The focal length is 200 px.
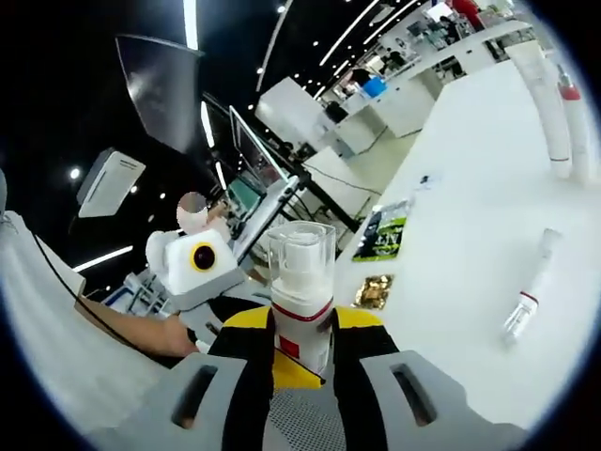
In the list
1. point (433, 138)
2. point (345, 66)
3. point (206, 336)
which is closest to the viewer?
point (206, 336)

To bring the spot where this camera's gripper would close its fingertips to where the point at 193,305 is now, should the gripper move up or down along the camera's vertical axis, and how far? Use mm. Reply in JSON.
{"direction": "down", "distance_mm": 20}

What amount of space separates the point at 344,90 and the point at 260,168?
17.520 ft

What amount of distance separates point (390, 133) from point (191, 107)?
135.91 inches

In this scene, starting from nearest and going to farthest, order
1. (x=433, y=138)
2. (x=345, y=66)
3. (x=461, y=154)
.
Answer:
1. (x=461, y=154)
2. (x=433, y=138)
3. (x=345, y=66)

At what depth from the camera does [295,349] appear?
96mm

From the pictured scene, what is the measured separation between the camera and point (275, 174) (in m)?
0.479

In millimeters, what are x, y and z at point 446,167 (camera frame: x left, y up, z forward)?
(-305, 114, 327)

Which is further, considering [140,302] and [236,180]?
[140,302]

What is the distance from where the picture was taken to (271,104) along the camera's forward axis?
12.728 ft

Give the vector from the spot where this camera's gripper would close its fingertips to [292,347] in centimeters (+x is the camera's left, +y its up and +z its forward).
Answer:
(1.7, -1.6, -3.1)

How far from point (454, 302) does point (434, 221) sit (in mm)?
153

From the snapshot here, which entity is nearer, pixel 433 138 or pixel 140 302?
pixel 433 138

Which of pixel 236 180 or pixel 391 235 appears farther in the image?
pixel 236 180

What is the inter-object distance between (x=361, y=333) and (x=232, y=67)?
3.748m

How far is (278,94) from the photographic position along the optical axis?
3876 millimetres

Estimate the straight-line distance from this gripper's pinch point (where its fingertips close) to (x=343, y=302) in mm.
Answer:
221

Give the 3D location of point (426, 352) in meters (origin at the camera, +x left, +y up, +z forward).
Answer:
(-0.136, -0.143, 0.149)

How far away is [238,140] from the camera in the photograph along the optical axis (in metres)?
0.591

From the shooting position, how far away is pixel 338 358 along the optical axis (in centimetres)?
6.4

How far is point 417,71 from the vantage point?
1.545 metres

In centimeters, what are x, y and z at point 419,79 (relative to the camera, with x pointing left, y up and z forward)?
(-147.7, 179.4, 169.2)

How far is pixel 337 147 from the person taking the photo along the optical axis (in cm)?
399.8

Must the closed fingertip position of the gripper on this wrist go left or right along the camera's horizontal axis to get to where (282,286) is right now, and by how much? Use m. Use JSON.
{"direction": "left", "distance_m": 0.021}

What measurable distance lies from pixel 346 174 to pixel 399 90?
1.375 m

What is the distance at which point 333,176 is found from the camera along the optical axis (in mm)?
1952

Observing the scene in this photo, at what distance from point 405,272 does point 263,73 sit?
14.594 ft
